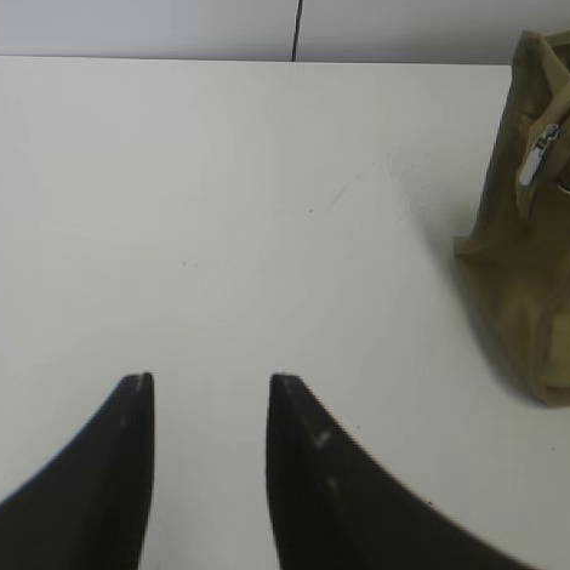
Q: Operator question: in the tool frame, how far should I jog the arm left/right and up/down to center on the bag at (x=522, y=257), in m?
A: right 0.221 and down 0.074
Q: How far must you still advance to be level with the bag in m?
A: 0.294
